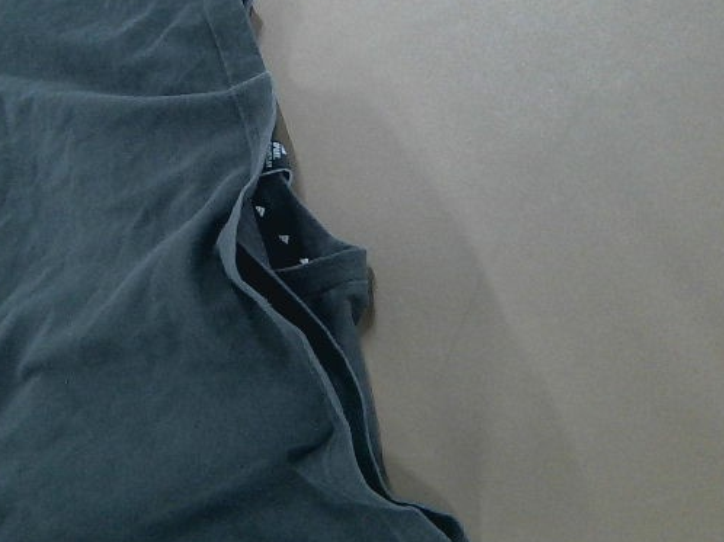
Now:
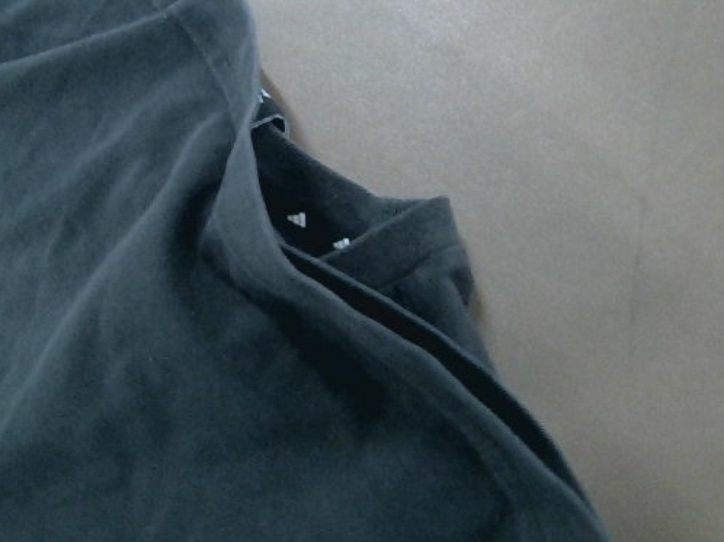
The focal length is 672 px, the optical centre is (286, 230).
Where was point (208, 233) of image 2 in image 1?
[217, 245]
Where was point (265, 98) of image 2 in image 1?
[282, 154]
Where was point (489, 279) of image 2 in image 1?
[382, 303]
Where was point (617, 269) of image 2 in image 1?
[453, 315]
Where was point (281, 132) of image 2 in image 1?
[286, 180]
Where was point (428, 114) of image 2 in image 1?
[377, 189]
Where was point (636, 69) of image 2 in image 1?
[504, 193]
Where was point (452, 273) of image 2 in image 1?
[350, 297]
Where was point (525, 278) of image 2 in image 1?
[402, 307]
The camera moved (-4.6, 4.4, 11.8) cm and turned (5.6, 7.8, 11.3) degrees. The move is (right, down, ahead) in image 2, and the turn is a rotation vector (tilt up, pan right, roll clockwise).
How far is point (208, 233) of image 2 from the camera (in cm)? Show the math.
Same point in image 1: (217, 245)
Lens distortion: small
Without the rotation = (217, 245) rotated by (-5.6, -7.8, -11.3) degrees = (133, 335)
Shift in y = 335 - 233 = 102 px
Pixels from centre = 335 - 230 = 105 px
Depth = (focal length * move down - pixels from centre * move ahead) / shift = (672 * 4.4 - 105 * 11.8) / 102 = (2956.8 - 1239) / 102 = 1717.8 / 102 = 16.8 cm
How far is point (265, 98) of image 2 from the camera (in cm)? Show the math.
Same point in image 1: (282, 154)
Lens distortion: small
Without the rotation = (282, 154) rotated by (-5.6, -7.8, -11.3) degrees = (182, 231)
Shift in y = 231 - 98 = 133 px
Pixels from centre = 231 - 230 = 1 px
Depth = (focal length * move down - pixels from centre * move ahead) / shift = (672 * 4.4 - 1 * 11.8) / 133 = (2956.8 - 11.8) / 133 = 2945 / 133 = 22.1 cm
